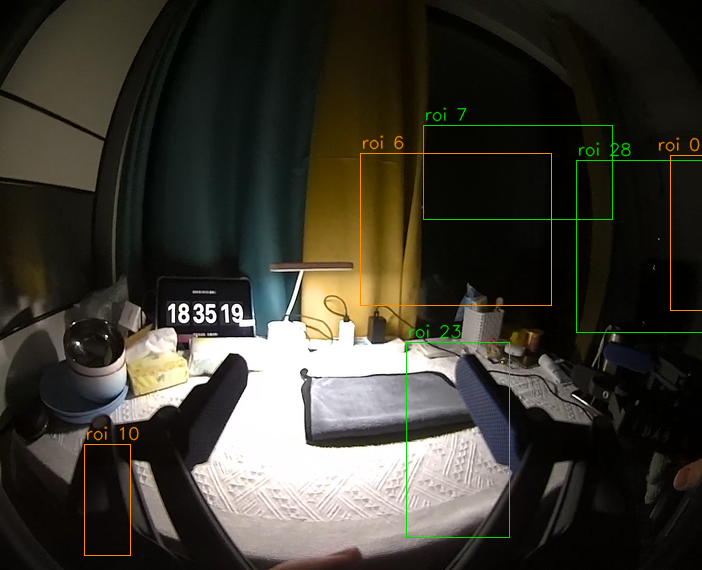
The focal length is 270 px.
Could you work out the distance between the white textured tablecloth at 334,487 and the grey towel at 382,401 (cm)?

About 21.0 centimeters apart.

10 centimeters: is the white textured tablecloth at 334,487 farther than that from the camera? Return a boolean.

True

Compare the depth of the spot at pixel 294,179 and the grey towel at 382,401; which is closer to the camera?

Pretty sure it's the grey towel at 382,401.

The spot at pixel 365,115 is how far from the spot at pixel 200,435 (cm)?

I get 71.5 centimeters.

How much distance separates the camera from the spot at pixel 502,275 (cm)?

Maybe 83.3 centimeters.

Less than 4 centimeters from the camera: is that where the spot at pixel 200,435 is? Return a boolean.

False

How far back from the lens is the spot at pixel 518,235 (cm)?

It's 84.5 centimeters away.

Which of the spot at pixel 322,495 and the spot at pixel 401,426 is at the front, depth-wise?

The spot at pixel 322,495 is closest.

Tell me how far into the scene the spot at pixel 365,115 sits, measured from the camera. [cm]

About 59.1 centimeters from the camera.

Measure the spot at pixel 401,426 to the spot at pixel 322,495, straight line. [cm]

That's roughly 17.0 centimeters.

